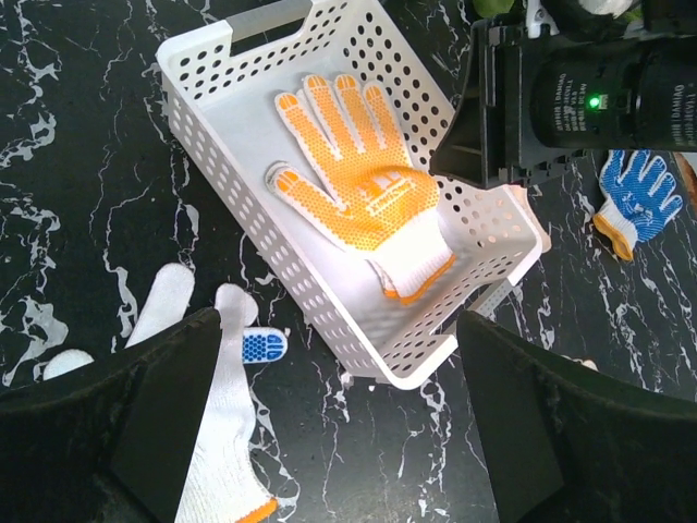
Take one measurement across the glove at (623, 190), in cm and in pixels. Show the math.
Real size ≈ 12.3 cm
Edges: (602, 169), (662, 229)
Apparent size = √((662 − 602)² + (229 − 169)²) = 85 px
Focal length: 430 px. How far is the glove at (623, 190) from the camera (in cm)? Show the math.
Distance = focal length × real size / apparent size = 430 × 12.3 / 85 = 62.2 cm
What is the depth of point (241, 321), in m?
0.315
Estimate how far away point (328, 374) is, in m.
0.364
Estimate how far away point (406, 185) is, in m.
0.404
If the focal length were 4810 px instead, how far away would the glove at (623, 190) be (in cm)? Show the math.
Distance = focal length × real size / apparent size = 4810 × 12.3 / 85 = 696.0 cm
